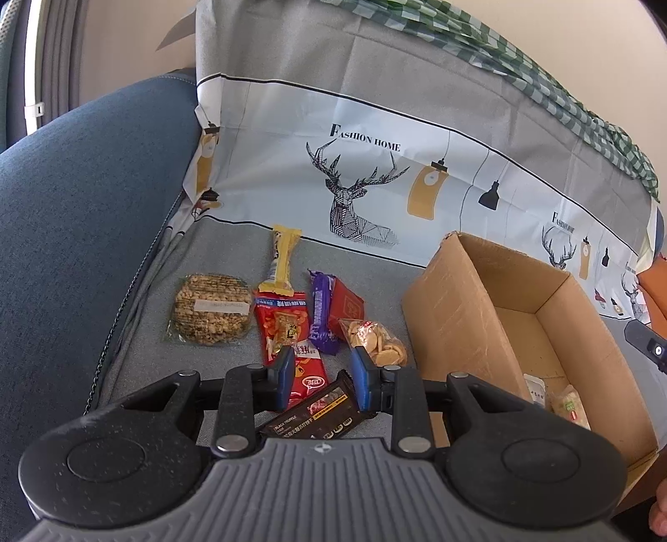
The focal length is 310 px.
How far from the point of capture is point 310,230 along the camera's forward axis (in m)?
0.469

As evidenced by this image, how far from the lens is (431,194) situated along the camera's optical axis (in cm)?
56.0

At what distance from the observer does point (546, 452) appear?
1.86 inches

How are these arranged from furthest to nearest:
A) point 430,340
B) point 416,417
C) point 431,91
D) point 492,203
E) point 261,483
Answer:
point 492,203
point 431,91
point 430,340
point 416,417
point 261,483

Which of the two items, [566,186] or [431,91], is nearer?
[431,91]

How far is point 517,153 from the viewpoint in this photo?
1.788ft

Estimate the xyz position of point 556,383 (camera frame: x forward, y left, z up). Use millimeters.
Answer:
(350, -347, -157)

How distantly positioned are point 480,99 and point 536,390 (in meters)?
0.532

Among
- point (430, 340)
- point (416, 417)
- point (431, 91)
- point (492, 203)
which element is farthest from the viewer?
point (492, 203)

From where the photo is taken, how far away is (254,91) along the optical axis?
0.441 metres

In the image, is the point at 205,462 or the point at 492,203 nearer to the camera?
the point at 205,462

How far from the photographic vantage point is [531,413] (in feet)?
0.205

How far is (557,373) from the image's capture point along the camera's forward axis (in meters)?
0.365

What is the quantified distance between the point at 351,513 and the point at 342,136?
537 mm

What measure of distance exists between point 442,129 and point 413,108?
0.067 metres

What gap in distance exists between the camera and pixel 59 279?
0.456ft

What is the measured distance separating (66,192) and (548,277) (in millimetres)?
583

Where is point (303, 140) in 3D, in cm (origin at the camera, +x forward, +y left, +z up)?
(48.9, 3.7, 23.5)

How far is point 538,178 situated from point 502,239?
19.0 centimetres

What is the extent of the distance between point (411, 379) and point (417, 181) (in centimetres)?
51.7

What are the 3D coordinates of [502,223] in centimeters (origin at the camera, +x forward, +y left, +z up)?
(61.3, -40.2, 12.6)

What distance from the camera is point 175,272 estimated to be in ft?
1.078
